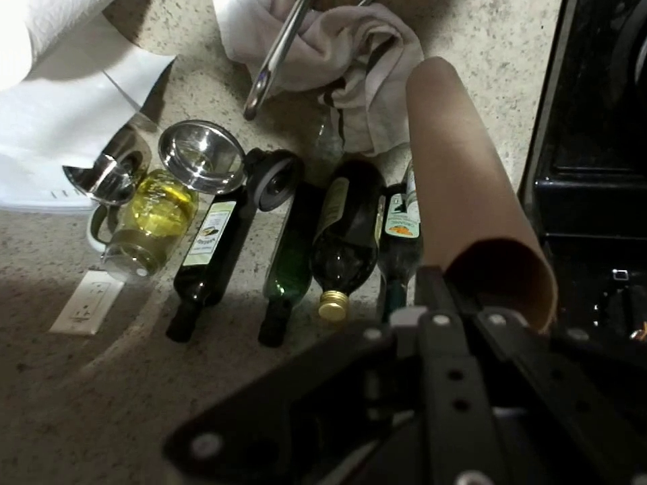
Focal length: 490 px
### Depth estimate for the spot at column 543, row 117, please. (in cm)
59.9 centimeters.

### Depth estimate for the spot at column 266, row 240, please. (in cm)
78.4 centimeters.

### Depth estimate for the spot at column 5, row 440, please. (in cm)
60.2 centimeters.

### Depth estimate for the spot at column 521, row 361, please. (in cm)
10.1 centimeters.

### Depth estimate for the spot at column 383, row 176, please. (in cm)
73.4 centimeters.

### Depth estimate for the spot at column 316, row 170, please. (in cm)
75.1 centimeters.

